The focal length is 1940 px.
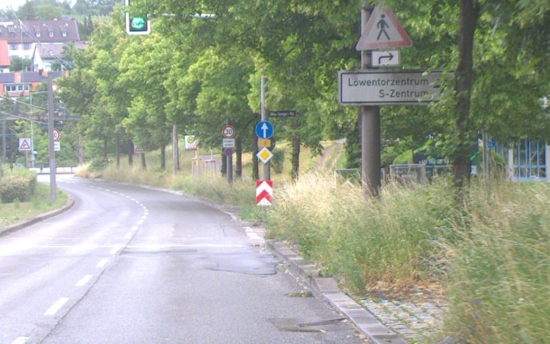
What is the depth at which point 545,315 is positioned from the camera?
12.4 m

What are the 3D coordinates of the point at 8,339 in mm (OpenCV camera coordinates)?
(-2548, 1590, 18483)

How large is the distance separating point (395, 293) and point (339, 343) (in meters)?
5.67

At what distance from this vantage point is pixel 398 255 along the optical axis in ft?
82.7

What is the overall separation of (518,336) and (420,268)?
445 inches

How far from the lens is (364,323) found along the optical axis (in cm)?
2060

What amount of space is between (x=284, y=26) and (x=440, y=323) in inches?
679

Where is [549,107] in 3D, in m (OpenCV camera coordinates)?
(5.04, -1.19, 35.96)

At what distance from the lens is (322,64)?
122 ft

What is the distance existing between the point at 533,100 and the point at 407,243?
10.3m

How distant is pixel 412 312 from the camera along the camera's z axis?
2128 centimetres

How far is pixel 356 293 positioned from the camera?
2462cm

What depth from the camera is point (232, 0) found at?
3750 cm

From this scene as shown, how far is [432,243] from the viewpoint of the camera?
83.4ft

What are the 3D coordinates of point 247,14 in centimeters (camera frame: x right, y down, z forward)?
(-51, -293, 3657)

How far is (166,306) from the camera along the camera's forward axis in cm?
2327
